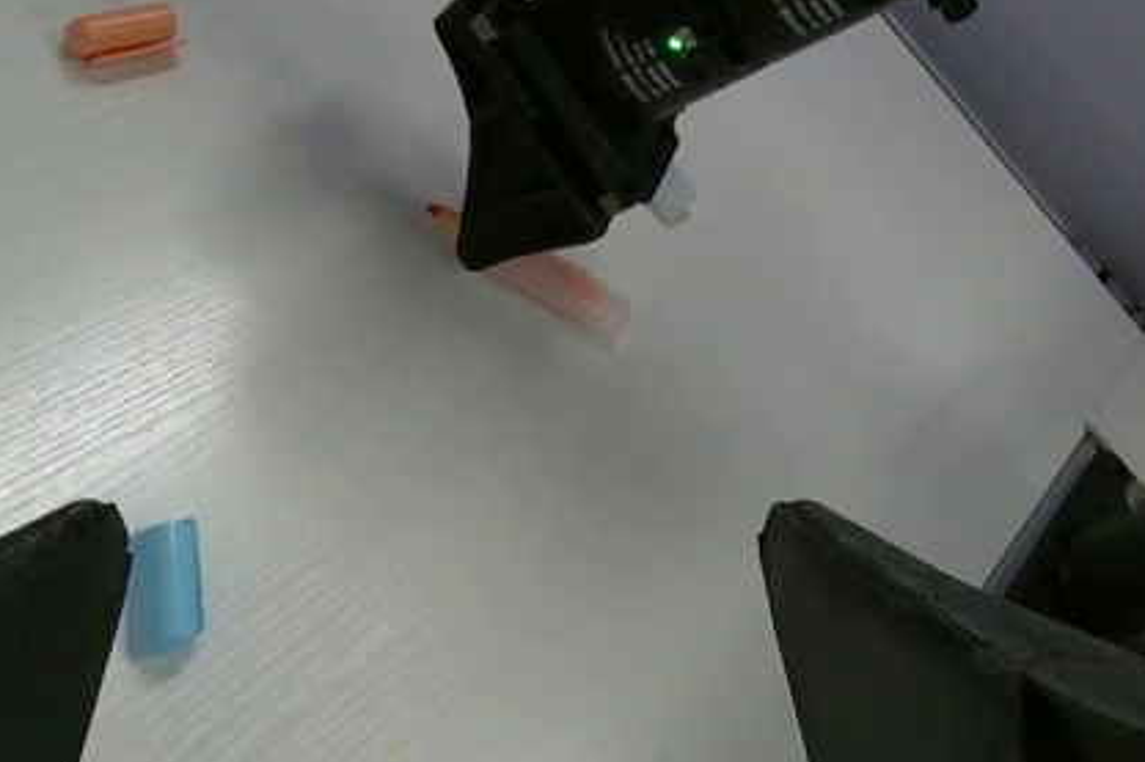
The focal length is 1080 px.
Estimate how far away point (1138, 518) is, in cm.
52.6
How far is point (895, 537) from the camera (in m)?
0.525
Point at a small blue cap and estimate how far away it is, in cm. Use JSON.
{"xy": [166, 623], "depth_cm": 33.8}
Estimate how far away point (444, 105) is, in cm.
50.6
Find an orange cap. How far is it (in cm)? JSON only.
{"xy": [130, 31], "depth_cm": 42.3}
